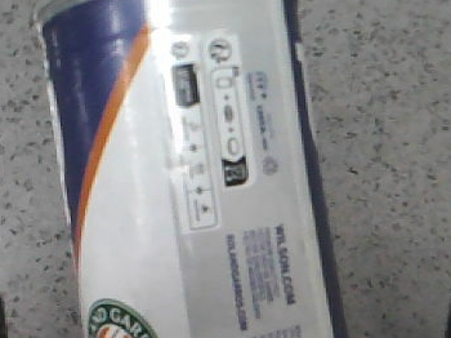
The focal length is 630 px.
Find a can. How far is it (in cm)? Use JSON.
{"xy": [210, 250], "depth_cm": 15.0}
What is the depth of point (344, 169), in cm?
23.5
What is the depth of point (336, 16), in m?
0.239
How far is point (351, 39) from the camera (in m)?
0.240
